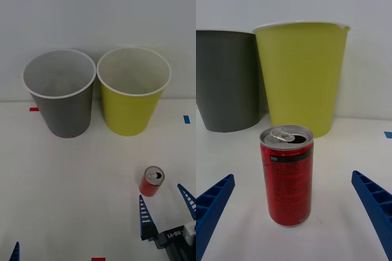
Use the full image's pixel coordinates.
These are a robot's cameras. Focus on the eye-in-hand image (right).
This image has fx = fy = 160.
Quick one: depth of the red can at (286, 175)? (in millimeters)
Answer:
143 millimeters
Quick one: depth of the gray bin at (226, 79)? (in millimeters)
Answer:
358 millimeters
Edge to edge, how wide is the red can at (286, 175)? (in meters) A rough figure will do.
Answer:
0.05 meters
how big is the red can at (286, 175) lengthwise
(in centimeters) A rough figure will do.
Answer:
11 centimeters
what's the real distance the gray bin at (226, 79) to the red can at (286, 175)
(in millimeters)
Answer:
302 millimeters
